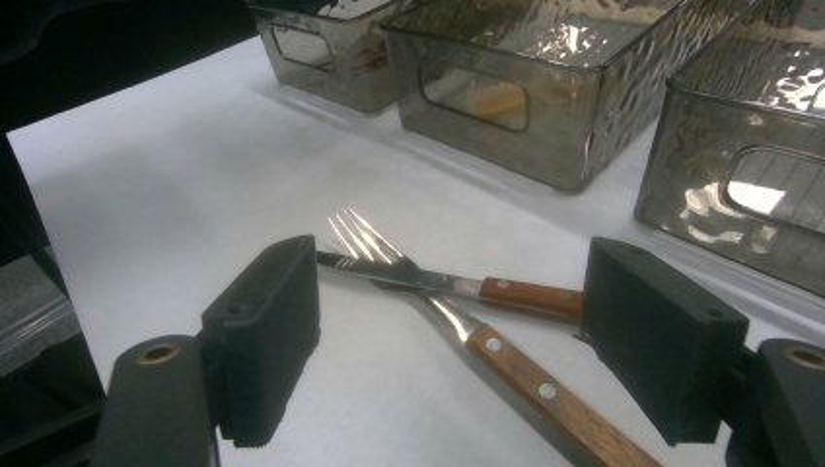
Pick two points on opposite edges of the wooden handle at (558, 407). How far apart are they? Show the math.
Physical size ~ 1.3 cm
Edges: (547, 421), (569, 394)
Apparent size = sqrt((569 - 547)**2 + (421 - 394)**2) = 35 px
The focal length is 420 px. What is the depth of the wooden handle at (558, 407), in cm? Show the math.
Distance = focal length * physical size / apparent size = 420 * 1.3 / 35 = 15.6 cm
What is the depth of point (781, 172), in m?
0.160
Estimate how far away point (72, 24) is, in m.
0.638
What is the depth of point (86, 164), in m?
0.359
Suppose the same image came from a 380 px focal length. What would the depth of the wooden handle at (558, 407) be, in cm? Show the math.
Distance = focal length * physical size / apparent size = 380 * 1.3 / 35 = 14.1 cm
